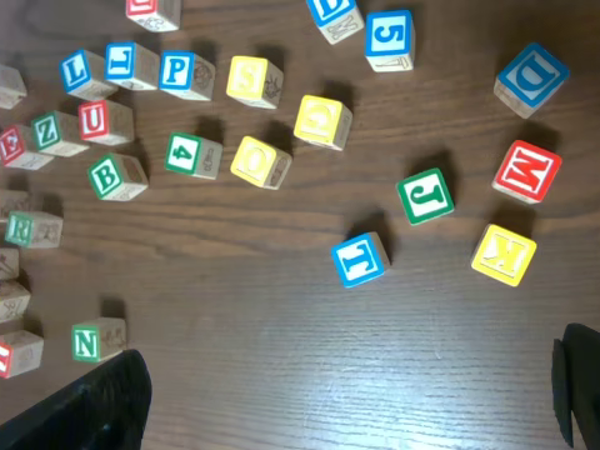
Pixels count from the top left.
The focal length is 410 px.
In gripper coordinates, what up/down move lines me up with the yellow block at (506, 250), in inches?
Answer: down 1.9
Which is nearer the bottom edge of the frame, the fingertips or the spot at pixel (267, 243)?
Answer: The fingertips
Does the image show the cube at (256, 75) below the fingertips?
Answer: No
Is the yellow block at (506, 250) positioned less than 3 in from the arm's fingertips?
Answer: No
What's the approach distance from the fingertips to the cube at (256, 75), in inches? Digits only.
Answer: 9.6
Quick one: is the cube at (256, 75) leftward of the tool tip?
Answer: Yes
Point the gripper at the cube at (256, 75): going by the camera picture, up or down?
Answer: up
